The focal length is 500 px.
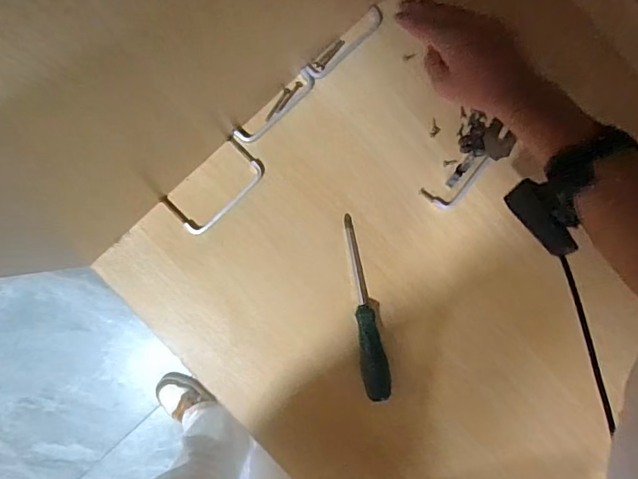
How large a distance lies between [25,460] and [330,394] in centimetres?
108.3

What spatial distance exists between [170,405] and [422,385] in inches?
32.28

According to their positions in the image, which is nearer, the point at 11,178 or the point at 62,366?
the point at 11,178

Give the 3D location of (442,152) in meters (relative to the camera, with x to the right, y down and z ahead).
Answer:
(0.135, -0.095, 0.546)

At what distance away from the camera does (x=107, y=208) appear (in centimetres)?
52.0

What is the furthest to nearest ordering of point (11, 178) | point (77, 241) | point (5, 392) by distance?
1. point (5, 392)
2. point (77, 241)
3. point (11, 178)

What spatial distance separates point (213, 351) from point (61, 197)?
0.218 metres

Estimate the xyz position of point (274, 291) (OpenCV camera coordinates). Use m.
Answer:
(-0.048, 0.055, 0.535)

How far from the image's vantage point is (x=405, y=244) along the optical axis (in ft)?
1.781

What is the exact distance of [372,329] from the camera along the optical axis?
0.530 m

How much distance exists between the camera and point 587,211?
0.380m

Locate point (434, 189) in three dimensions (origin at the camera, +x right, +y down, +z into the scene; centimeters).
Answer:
(12.5, -5.4, 54.4)

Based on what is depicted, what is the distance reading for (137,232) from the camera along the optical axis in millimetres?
524

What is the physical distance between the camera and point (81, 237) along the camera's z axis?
1.671ft

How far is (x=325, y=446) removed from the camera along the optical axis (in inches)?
20.85

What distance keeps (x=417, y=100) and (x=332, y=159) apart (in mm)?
114

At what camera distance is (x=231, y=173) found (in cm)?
52.8

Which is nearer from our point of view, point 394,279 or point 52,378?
point 394,279

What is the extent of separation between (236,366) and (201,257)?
12.1 cm

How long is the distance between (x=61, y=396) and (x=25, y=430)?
0.124m

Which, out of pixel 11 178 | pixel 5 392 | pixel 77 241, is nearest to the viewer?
pixel 11 178

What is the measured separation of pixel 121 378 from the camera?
122.9 centimetres

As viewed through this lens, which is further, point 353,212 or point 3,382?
point 3,382
